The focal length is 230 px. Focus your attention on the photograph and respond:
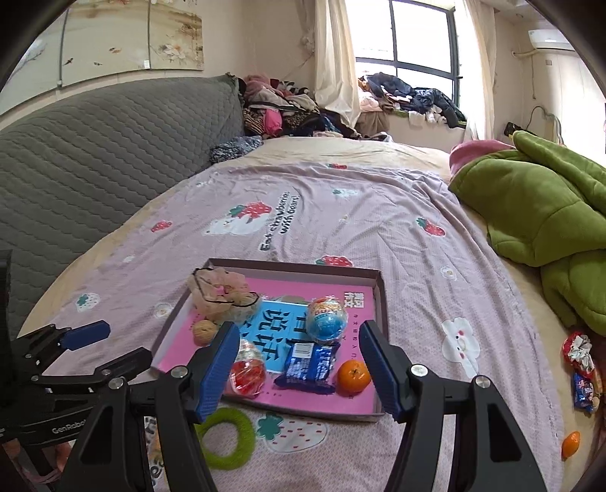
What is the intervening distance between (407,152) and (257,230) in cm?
105.3

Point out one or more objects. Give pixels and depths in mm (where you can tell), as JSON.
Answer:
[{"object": "tangerine", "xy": [353, 373], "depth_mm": 227}, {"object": "green blanket", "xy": [549, 223]}, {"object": "green ring", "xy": [225, 439]}, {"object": "shallow cardboard box", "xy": [381, 303], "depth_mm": 316}, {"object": "blue snack pack", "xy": [309, 363], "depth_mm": 244}]

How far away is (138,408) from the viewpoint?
0.188 ft

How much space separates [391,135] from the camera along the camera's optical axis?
217.7 centimetres

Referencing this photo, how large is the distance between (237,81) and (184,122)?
0.81m

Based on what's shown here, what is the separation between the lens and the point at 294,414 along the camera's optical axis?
0.698ft

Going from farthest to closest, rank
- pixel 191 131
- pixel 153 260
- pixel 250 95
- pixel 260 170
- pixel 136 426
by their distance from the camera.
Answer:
pixel 250 95, pixel 191 131, pixel 260 170, pixel 153 260, pixel 136 426

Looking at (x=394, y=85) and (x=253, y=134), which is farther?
(x=394, y=85)

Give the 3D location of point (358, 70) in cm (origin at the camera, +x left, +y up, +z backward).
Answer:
(-71.5, 242.5, -207.7)

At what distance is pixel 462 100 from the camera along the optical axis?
1.95 m

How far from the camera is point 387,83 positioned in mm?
2048

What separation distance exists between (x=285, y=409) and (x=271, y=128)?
174.8 cm

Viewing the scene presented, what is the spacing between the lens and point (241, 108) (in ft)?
4.75

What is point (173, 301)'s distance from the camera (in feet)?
1.17

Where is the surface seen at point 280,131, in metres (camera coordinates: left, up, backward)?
(0.153, 1.002, -1.539)

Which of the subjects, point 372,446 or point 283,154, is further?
point 283,154

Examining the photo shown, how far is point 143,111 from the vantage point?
673 mm

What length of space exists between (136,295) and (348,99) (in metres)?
2.37
